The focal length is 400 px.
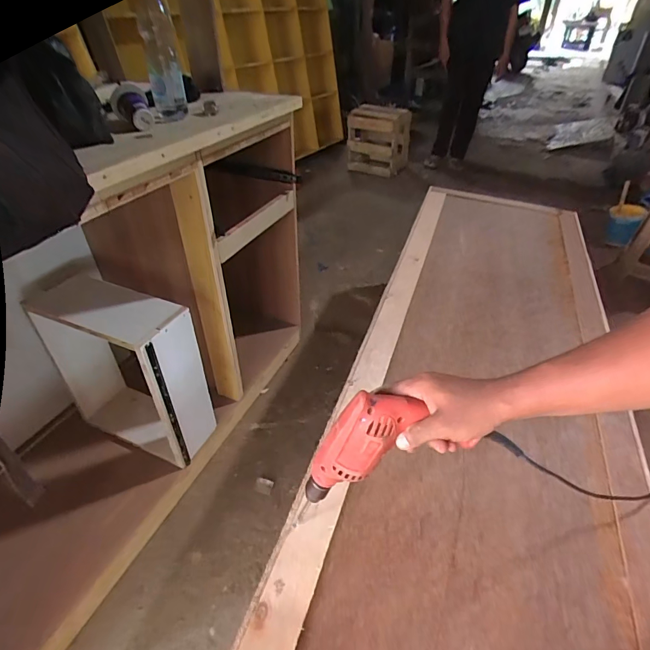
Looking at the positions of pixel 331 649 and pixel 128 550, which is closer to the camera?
pixel 331 649

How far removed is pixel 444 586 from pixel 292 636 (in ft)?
0.745

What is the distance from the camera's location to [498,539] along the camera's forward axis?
64.2cm

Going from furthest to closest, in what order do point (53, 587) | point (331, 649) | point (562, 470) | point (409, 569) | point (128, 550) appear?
point (128, 550) → point (53, 587) → point (562, 470) → point (409, 569) → point (331, 649)

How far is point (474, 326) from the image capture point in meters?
1.037

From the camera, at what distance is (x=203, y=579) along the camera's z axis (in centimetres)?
104.4

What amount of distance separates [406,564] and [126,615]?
0.757 metres

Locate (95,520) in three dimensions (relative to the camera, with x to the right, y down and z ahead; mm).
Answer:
(-602, 512, 1060)

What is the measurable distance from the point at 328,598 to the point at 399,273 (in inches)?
34.48

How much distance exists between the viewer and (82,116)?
71.0cm

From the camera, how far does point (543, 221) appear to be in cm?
156.3

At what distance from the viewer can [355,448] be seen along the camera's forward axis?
1.590ft

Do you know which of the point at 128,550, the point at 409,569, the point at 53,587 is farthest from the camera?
the point at 128,550

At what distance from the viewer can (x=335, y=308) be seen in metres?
1.933

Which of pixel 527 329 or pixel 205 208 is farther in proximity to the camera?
pixel 527 329

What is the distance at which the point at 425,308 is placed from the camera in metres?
1.091

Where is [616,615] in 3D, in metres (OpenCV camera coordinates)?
(0.418, 0.415, 0.578)

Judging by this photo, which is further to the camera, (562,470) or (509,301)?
(509,301)

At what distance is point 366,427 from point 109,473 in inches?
40.86

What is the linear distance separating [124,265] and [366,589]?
1.051 meters

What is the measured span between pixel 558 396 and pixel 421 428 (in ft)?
0.468

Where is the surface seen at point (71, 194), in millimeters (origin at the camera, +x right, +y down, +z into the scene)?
(-328, -169, 523)

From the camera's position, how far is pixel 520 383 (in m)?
0.429
